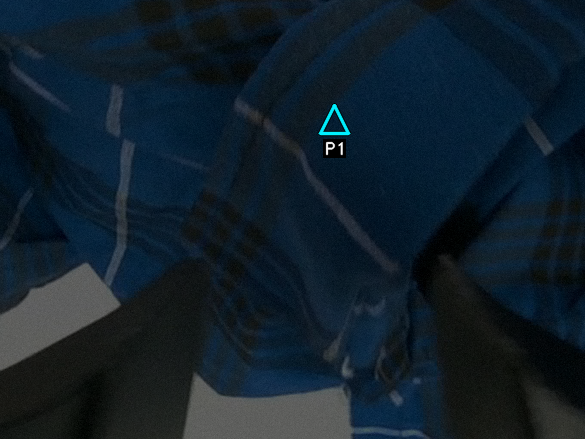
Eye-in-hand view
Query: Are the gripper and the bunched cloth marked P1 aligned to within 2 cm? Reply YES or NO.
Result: NO
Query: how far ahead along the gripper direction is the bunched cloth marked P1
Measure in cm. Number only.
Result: 1.5
